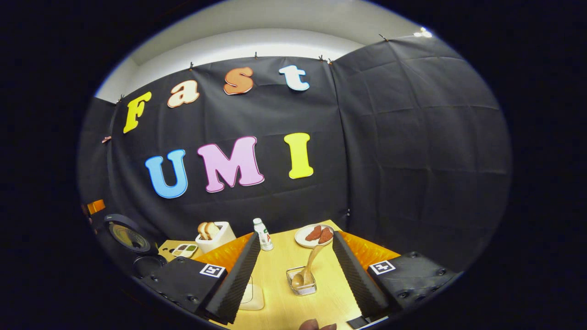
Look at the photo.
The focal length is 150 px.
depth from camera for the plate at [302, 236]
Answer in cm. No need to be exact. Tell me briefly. Somewhere near 67 cm.
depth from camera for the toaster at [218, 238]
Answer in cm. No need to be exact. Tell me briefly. Somewhere near 51 cm.
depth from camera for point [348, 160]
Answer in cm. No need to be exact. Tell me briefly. Somewhere near 101 cm.
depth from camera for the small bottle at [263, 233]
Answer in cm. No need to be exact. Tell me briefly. Somewhere near 58 cm.
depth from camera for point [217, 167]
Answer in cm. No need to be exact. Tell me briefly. Somewhere near 77 cm.
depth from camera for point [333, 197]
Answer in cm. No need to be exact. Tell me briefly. Somewhere near 100 cm.
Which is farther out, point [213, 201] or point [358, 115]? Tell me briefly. Point [358, 115], I'd say.
